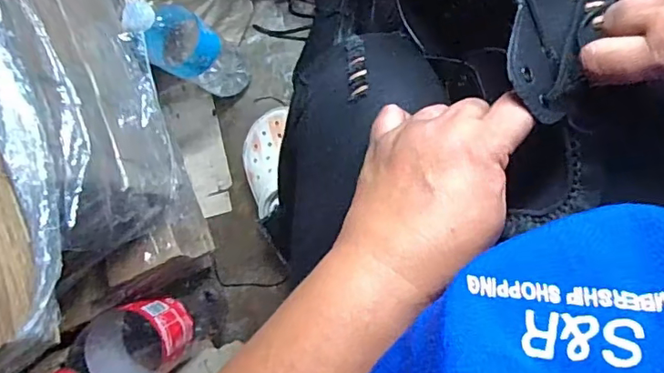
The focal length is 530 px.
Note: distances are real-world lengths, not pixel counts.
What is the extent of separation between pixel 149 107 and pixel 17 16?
0.16m

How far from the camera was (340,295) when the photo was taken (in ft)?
0.83

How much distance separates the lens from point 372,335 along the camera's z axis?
0.24 meters

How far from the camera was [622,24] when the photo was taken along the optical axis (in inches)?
9.88

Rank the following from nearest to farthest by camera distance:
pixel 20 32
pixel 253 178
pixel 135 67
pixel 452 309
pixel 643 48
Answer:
1. pixel 452 309
2. pixel 643 48
3. pixel 20 32
4. pixel 135 67
5. pixel 253 178

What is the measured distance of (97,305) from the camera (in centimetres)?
59.8

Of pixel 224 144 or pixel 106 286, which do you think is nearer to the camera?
pixel 106 286

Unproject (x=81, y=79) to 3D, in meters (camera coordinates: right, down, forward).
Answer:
(-0.226, -0.098, 0.490)

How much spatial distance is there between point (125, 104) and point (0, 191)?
0.599 feet

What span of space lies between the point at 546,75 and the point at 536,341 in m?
0.15

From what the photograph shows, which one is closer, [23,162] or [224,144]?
[23,162]

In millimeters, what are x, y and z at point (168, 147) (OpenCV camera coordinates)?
(-172, -42, 573)

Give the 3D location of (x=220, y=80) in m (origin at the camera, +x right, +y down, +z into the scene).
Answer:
(-0.164, -0.158, 0.792)

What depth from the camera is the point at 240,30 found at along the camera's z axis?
2.582 feet

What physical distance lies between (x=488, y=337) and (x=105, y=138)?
411 millimetres

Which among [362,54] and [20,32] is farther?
[20,32]

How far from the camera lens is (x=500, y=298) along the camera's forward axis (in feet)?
0.63

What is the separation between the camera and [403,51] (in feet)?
1.18

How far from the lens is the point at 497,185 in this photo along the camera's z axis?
261mm

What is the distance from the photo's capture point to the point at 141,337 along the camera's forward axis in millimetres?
655

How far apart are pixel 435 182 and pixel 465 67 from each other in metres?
0.11

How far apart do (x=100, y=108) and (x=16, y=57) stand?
11.1cm

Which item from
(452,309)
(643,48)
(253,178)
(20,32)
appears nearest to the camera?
(452,309)
